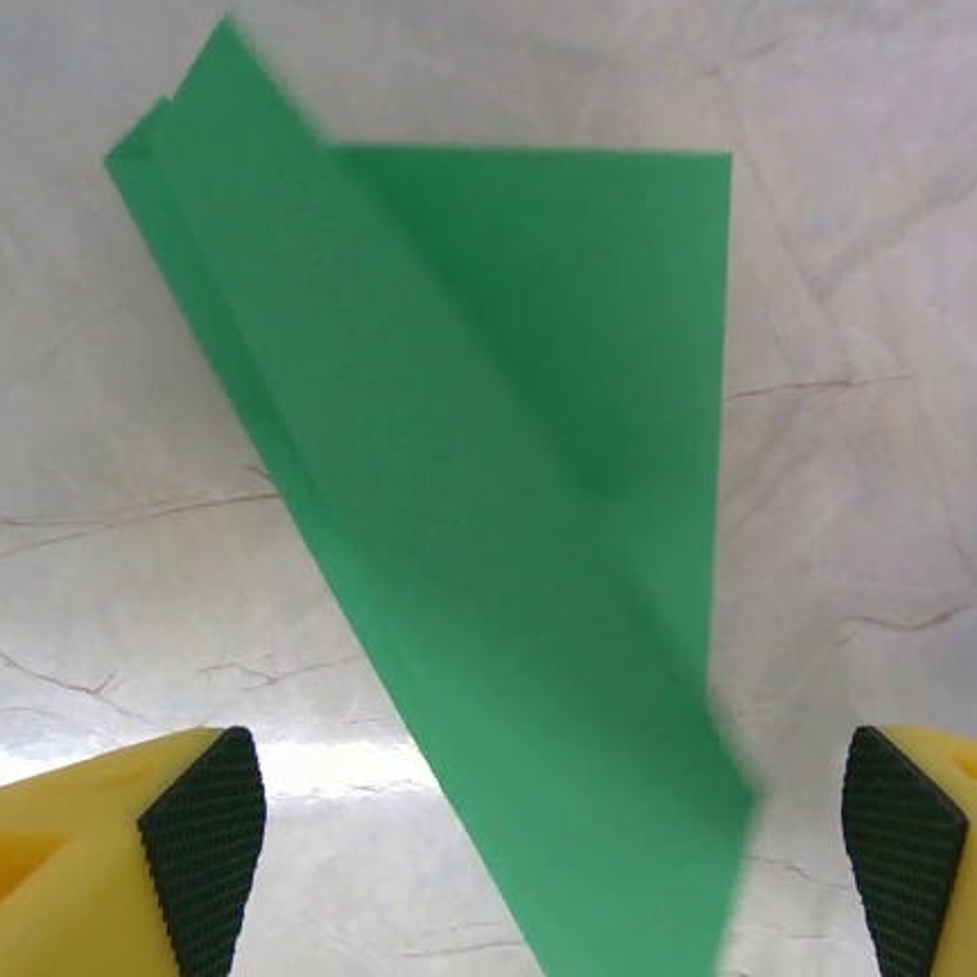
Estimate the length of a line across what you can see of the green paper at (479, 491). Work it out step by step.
True size ~ 7.1 cm
Opposite edges: (327, 572), (721, 364)
Apparent size = sqrt((721 - 327)**2 + (572 - 364)**2) = 446 px
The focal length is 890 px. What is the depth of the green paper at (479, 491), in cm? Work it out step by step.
Depth = focal length * true size / apparent size = 890 * 7.1 / 446 = 14.2 cm
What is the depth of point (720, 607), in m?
0.157
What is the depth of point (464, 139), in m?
0.130
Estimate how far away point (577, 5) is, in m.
0.132
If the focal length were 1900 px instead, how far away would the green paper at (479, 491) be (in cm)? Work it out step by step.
Depth = focal length * true size / apparent size = 1900 * 7.1 / 446 = 30.2 cm
